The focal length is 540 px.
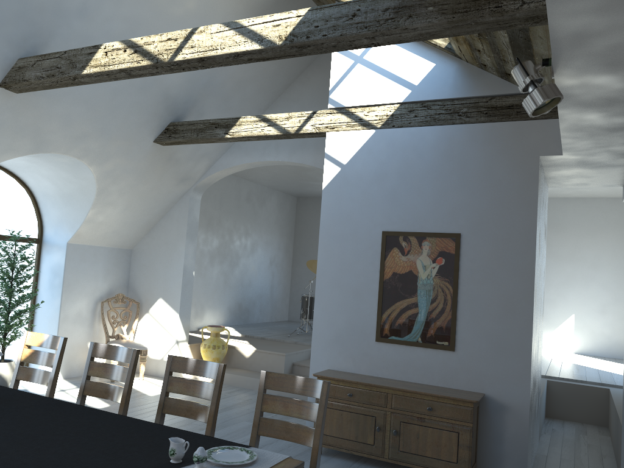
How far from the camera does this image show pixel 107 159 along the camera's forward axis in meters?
6.40

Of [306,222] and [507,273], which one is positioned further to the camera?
[306,222]

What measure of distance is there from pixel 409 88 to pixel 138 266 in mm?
5003

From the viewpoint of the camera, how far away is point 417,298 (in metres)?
4.96

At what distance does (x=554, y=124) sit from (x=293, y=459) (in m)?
3.57

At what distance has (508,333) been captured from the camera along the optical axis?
459 centimetres

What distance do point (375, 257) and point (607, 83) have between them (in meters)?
2.66

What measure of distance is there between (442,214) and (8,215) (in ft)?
18.2

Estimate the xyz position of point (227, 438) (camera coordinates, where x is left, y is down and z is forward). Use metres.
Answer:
(0.81, 1.96, 5.19)

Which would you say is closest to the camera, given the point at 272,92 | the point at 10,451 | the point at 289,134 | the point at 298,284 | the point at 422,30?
the point at 10,451

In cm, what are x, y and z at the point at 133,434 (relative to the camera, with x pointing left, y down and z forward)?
(91, 102, 276)

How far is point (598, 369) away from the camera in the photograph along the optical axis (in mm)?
8133

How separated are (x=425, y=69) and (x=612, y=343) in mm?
7315

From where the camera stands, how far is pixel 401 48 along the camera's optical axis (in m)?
5.28

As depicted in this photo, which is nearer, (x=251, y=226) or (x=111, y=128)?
(x=111, y=128)

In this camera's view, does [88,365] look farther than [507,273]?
No

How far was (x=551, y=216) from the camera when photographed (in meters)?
10.5

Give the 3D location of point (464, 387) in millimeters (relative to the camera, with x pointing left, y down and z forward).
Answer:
(-1324, 1340, 4707)

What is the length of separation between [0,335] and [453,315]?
520 cm

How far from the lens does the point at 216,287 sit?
33.5 ft

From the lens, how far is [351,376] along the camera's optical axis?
16.4 ft

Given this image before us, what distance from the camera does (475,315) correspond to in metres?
4.73

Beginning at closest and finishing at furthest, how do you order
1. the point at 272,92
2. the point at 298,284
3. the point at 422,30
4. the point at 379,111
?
1. the point at 422,30
2. the point at 379,111
3. the point at 272,92
4. the point at 298,284
